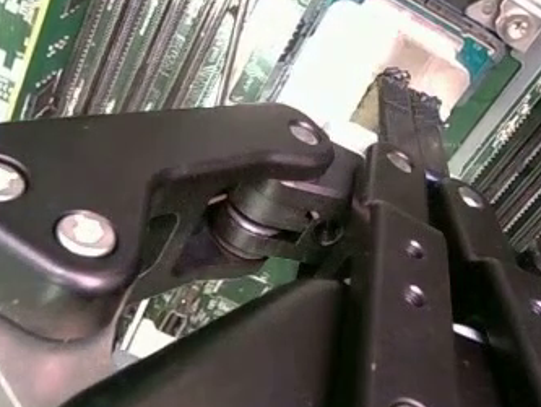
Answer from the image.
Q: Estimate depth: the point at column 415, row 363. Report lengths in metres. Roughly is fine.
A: I'd estimate 0.07 metres.
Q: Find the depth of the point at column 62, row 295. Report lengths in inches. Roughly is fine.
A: Its depth is about 3 inches.
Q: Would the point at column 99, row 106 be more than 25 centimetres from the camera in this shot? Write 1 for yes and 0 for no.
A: 0
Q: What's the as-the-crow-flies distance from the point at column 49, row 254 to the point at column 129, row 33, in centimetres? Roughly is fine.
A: Just about 12 centimetres.
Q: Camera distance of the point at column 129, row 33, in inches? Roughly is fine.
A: I'd estimate 7 inches.
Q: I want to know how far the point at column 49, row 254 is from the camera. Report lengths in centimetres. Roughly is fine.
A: About 7 centimetres from the camera.
